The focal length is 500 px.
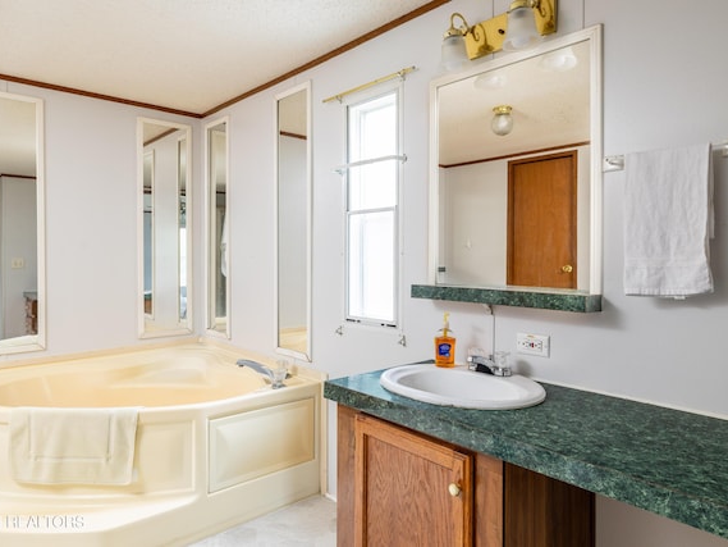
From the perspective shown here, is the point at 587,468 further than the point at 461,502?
No

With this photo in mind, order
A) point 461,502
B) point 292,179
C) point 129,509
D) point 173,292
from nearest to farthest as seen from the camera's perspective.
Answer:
point 461,502 → point 129,509 → point 292,179 → point 173,292

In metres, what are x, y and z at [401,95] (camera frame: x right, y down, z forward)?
(0.17, -0.81, 2.25)

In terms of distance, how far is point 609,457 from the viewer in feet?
3.59

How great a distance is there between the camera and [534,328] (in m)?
1.76

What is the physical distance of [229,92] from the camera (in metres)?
3.31

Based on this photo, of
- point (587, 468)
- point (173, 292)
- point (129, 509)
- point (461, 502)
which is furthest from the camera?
point (173, 292)

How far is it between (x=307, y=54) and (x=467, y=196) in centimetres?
132

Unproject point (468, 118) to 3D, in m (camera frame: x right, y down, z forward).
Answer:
(0.42, -0.62, 1.97)

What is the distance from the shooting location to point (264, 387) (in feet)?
9.07

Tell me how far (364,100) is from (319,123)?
367 millimetres

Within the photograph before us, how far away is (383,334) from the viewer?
7.72ft

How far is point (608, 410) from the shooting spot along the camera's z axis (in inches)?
55.8

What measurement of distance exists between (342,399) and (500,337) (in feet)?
2.12

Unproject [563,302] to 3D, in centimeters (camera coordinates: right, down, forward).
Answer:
(64, 9, 157)

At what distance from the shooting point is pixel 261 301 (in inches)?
126

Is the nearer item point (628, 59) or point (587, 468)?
point (587, 468)

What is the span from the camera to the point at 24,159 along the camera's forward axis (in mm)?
3137

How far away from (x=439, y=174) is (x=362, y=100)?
674 millimetres

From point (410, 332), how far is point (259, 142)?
173cm

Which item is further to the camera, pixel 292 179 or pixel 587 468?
pixel 292 179

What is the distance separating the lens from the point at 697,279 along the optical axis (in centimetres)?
132

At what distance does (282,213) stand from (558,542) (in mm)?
2223
